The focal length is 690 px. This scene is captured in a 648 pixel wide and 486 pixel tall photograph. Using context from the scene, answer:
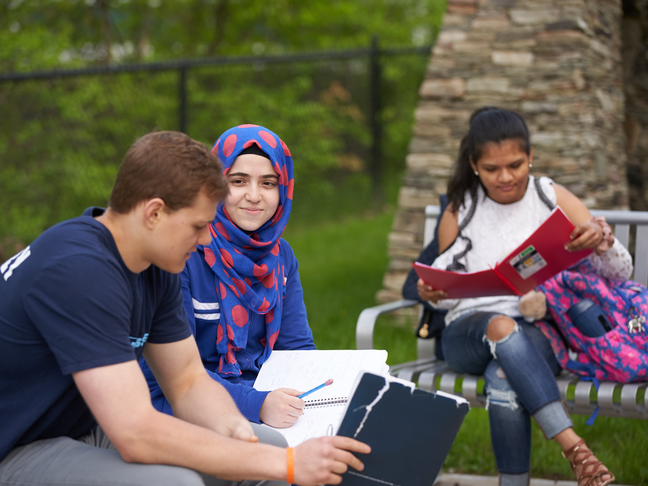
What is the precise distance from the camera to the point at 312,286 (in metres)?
6.85

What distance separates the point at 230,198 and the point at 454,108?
3.34 m

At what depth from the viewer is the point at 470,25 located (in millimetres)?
5305

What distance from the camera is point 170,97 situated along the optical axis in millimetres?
8507

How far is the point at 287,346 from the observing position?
2.51m

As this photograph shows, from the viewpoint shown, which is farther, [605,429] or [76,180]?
[76,180]

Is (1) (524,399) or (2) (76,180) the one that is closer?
(1) (524,399)

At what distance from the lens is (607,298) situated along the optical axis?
2.89m

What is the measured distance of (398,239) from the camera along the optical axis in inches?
215

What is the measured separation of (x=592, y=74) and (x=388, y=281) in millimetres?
2163

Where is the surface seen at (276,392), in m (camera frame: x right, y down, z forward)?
(-0.15, 0.47, 2.16)

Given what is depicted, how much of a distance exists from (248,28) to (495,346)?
1244 cm

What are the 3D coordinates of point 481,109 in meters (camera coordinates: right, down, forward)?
(0.75, -0.64, 3.29)

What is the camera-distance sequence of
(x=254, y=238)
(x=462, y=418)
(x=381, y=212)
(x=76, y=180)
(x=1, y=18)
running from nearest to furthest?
(x=462, y=418) < (x=254, y=238) < (x=76, y=180) < (x=1, y=18) < (x=381, y=212)

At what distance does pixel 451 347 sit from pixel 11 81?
564cm

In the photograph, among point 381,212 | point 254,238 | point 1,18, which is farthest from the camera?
point 381,212

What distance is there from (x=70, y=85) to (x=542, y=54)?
5.21m

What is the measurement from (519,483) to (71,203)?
6387mm

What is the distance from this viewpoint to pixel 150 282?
5.96ft

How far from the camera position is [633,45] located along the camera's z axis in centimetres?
607

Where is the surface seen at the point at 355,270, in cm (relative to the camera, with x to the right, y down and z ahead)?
(34, 30, 744)

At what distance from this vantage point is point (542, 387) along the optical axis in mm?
2588

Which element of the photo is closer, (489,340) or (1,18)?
(489,340)
